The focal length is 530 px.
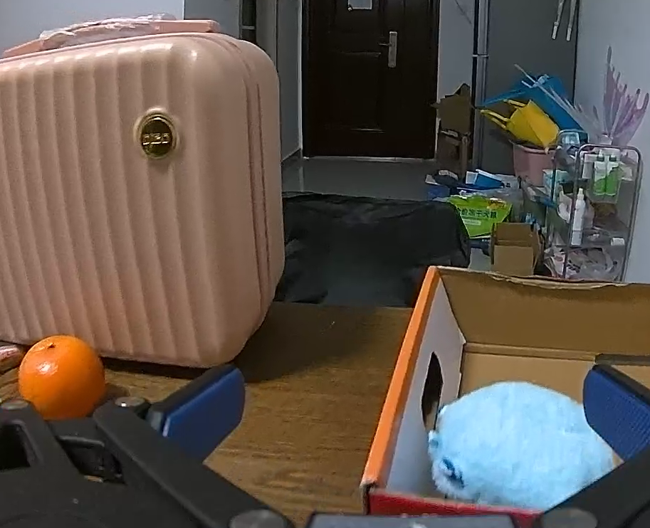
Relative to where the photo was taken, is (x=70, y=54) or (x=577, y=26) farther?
(x=577, y=26)

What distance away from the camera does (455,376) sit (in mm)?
353

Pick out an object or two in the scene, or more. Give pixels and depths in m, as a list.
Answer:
- cardboard box (626, 312): 0.352 m
- dark-grained wooden table (305, 391): 0.369 m
- fluffy blue plush (519, 451): 0.206 m

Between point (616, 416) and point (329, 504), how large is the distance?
7.70 inches

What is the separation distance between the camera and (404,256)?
3.733ft

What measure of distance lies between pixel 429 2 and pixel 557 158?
2.760 metres

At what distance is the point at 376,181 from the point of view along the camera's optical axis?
399.8 cm

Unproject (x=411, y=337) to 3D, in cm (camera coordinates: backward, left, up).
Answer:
(-29.1, -4.7, -4.1)

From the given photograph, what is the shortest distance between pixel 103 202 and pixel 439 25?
443.1 centimetres

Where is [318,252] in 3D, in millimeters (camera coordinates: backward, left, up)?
(-1207, 15, 25)

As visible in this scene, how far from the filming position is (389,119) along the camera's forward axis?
4.552 meters

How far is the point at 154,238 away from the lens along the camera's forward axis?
1.105ft

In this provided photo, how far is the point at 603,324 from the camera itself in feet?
1.185

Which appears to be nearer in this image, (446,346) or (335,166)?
(446,346)

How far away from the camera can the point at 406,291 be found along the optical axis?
114.9 cm

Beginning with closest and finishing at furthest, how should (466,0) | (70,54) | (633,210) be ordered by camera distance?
(70,54) < (633,210) < (466,0)

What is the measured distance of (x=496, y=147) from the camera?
2.702 m

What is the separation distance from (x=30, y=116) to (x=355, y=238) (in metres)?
0.898
